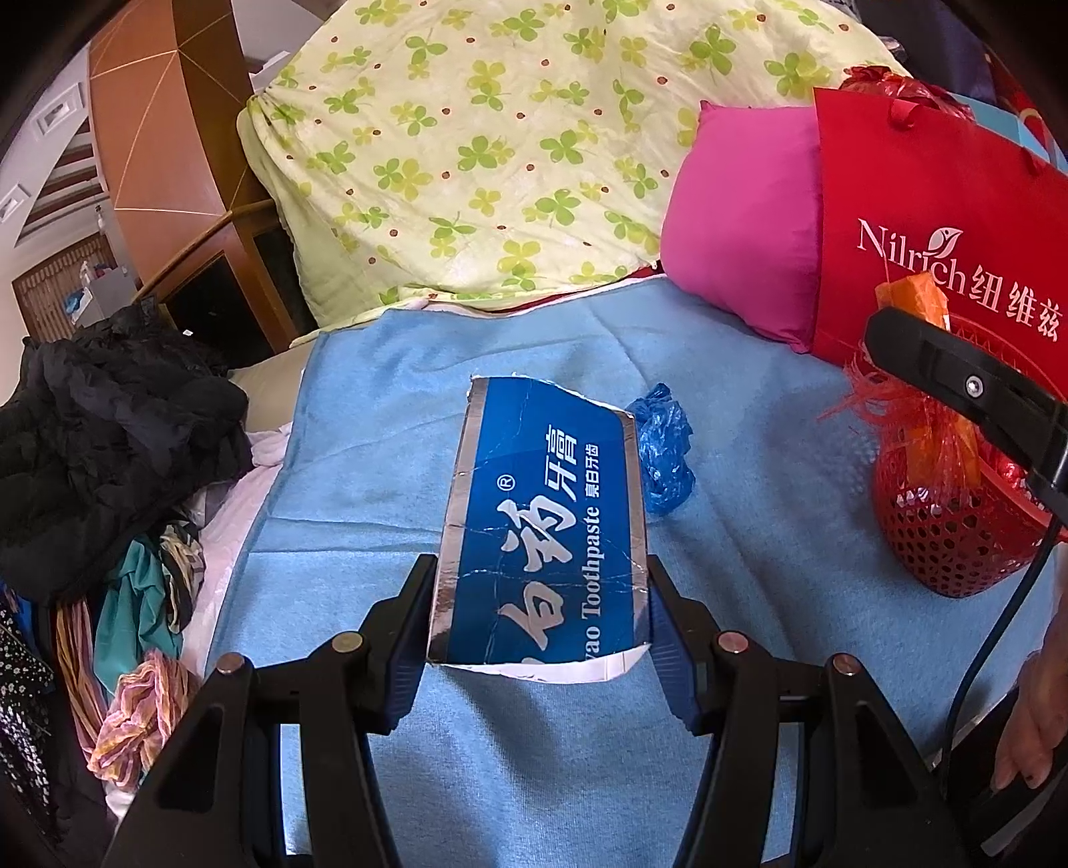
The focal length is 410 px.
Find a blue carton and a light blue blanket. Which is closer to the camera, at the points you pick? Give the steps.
Blue carton: pixel (543, 583), depth ~ 9.6 cm
Light blue blanket: pixel (502, 772), depth ~ 19.5 cm
Comparison: 9.6 < 19.5
Closer: blue carton
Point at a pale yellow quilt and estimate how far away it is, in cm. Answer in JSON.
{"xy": [491, 155], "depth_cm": 74.8}
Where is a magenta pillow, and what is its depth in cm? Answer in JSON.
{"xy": [739, 239], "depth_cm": 41.5}
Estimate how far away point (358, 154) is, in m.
0.70
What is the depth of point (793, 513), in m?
0.27
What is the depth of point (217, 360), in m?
0.69
